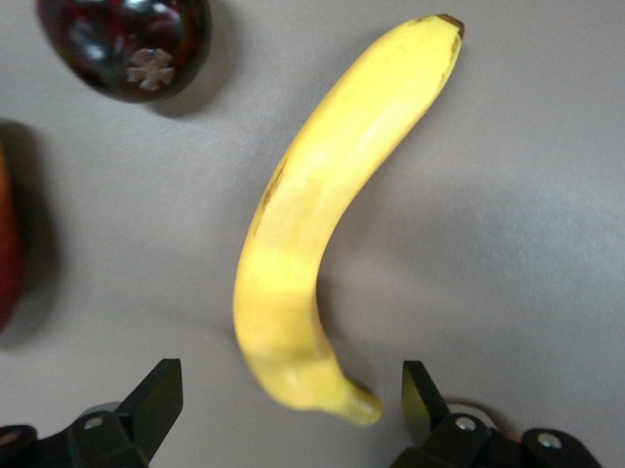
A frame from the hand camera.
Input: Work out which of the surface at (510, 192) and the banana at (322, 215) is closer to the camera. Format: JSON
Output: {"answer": "banana at (322, 215)"}
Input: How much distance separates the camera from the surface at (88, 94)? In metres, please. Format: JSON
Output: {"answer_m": 0.185}
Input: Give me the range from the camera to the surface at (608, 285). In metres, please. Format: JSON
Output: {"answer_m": 0.187}
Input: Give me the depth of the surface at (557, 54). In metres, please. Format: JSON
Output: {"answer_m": 0.171}
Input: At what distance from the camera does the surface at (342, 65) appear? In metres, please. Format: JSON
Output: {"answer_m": 0.177}
